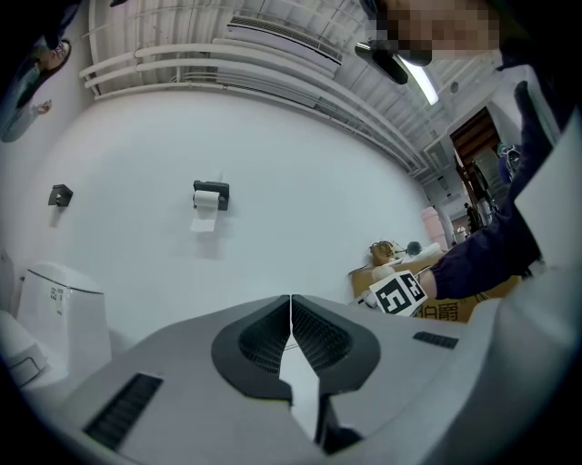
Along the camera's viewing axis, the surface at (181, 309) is 42 centimetres out.
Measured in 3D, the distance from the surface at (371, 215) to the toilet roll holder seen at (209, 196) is 123 centimetres.
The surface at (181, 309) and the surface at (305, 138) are 156 centimetres apart.
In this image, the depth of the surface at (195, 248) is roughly 53 centimetres.
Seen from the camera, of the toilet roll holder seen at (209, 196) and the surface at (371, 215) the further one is the surface at (371, 215).
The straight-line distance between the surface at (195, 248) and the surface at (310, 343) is 62 centimetres.
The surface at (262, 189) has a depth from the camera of 77 centimetres.
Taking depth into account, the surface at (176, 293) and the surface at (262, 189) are 67 centimetres apart.
